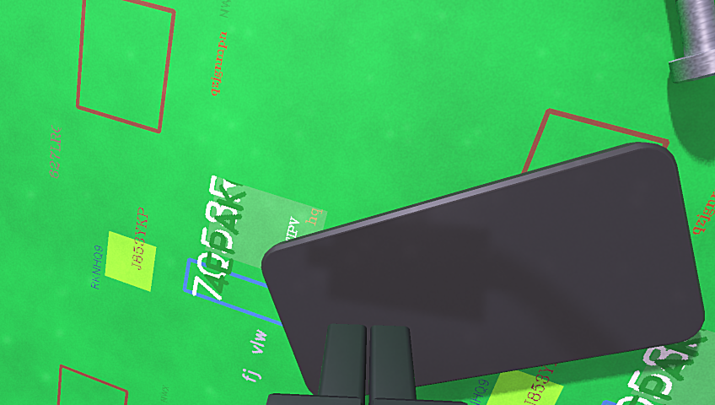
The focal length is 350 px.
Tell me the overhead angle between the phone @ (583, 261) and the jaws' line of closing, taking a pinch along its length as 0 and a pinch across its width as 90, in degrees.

19

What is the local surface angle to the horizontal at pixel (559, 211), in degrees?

0

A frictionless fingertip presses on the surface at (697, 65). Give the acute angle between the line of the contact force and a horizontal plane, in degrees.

46

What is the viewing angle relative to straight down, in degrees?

16

